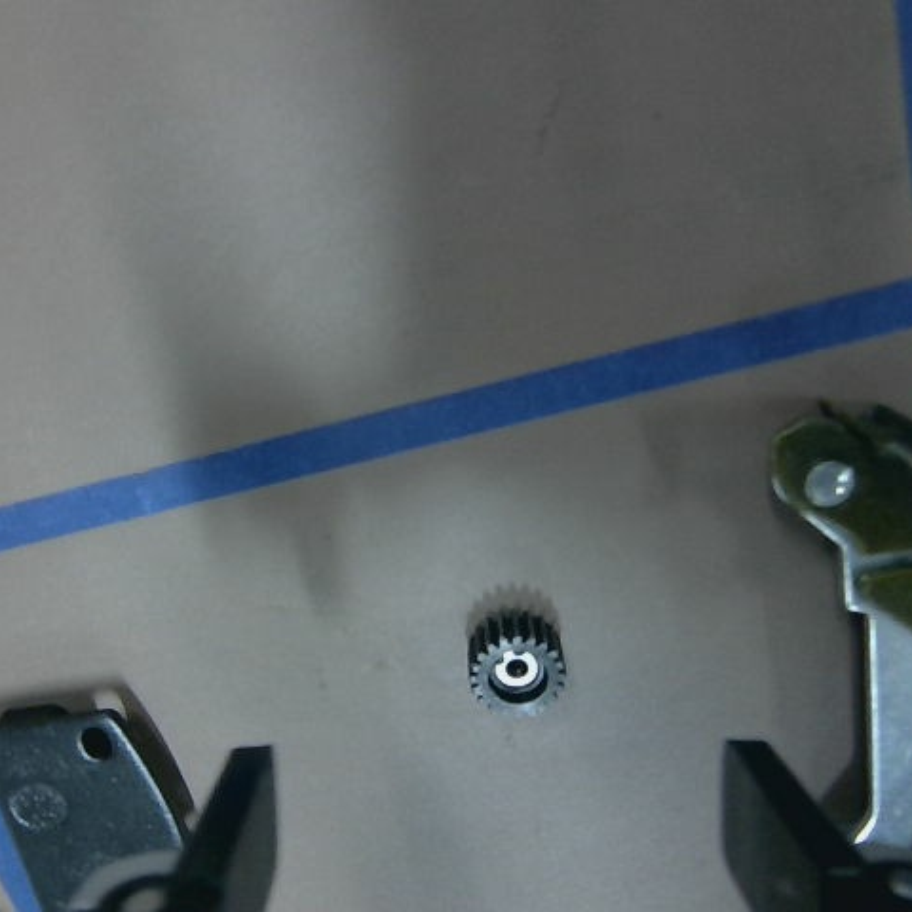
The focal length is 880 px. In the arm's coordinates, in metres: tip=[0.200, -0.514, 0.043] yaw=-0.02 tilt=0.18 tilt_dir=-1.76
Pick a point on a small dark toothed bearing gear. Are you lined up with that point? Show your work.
Small dark toothed bearing gear: pixel (517, 664)
Spot straight below the gripper: (488, 671)
Offset right in the picture ≈ 0.006 m
Offset up in the picture ≈ 0.001 m
Picture right, in the arm's axes = (cos(yaw), sin(yaw)) = (cos(-0.02), sin(-0.02)) = (1.000, -0.020)
Picture up, in the arm's axes = (-sin(yaw), cos(yaw)) = (0.020, 1.000)
Move = offset right * picture right + offset up * picture up = 0.006 * (1.000, -0.020) + 0.001 * (0.020, 1.000) = (0.006, 0.001) m
Goal = tip + move = (0.200, -0.514) + (0.006, 0.001) = (0.206, -0.513) m
Length of the move = sqrt(0.006^2 + 0.001^2) = 0.006 m
Lined up (within 0.02 m)? 0.006 < 0.02, so yes
